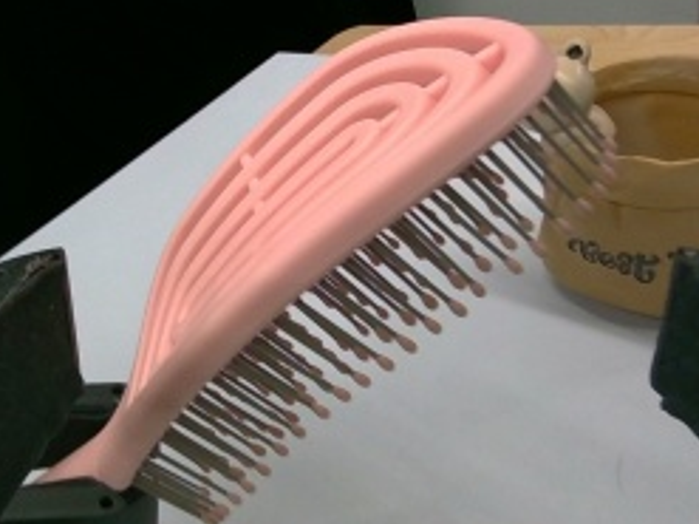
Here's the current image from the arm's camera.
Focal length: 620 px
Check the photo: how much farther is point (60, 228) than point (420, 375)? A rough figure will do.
8 inches
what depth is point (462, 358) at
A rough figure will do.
10 inches
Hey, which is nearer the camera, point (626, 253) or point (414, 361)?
point (626, 253)
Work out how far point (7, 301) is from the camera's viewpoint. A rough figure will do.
3 inches
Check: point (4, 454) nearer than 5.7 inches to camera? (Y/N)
Y
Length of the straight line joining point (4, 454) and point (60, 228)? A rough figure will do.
17 inches
